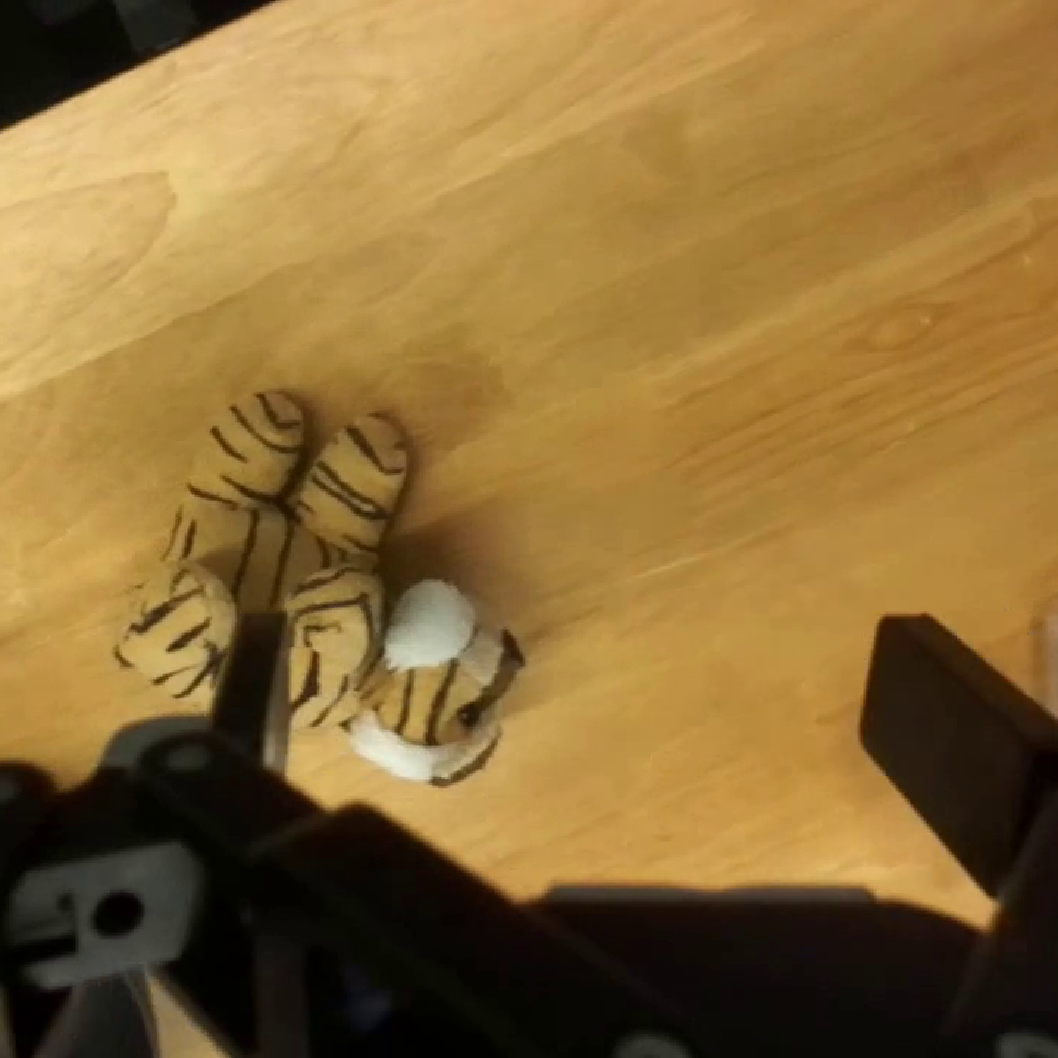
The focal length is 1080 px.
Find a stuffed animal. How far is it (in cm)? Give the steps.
Position in the image: (398, 678)
Opposite edges: (174, 521), (512, 637)
Size in the image = sqrt((512 - 174)**2 + (637 - 521)**2) = 357 px
Actual size ~ 11.2 cm
Depth = focal length * actual size / size in the image = 1080 * 11.2 / 357 = 33.9 cm
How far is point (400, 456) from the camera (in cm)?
34.5
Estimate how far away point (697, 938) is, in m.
0.09
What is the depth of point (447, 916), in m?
0.09
